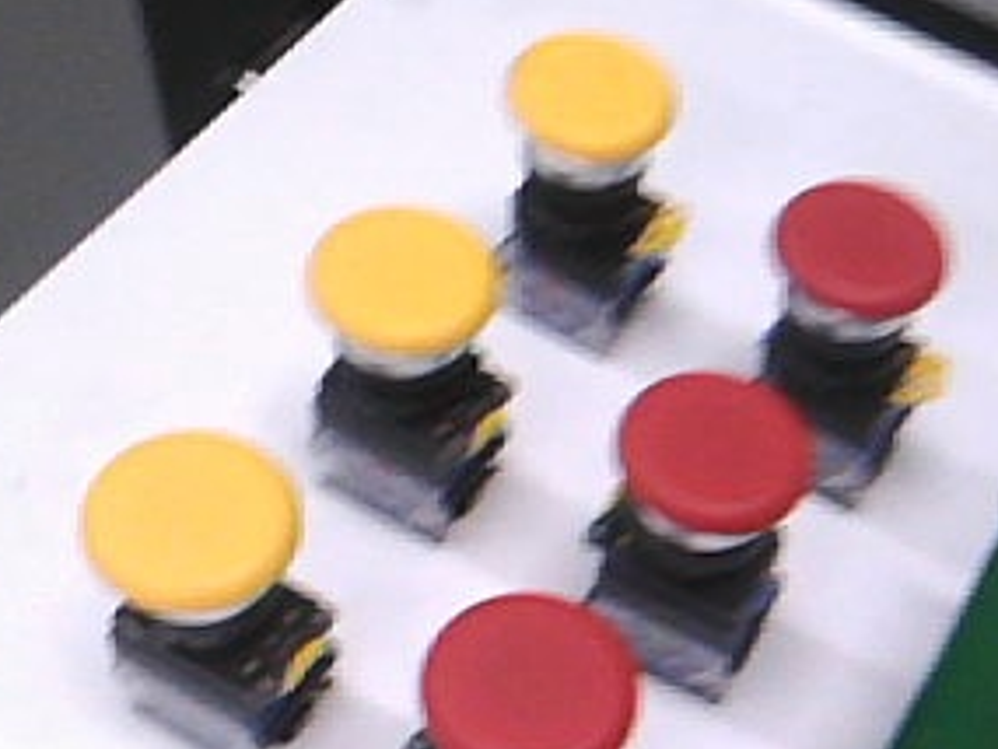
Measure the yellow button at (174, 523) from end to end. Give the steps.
Physical size ≈ 3.7 cm
Edges: (82, 523), (299, 523)
Size in pixels = 299 - 82 = 217 px
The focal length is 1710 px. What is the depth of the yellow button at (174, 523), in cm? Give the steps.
Distance = focal length · physical size / size in pixels = 1710 · 3.7 / 217 = 29.2 cm
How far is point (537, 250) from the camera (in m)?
0.409
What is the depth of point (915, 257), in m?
0.359
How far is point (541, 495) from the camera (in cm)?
40.6
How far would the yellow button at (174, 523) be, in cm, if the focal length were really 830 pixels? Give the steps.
Distance = focal length · physical size / size in pixels = 830 · 3.7 / 217 = 14.2 cm
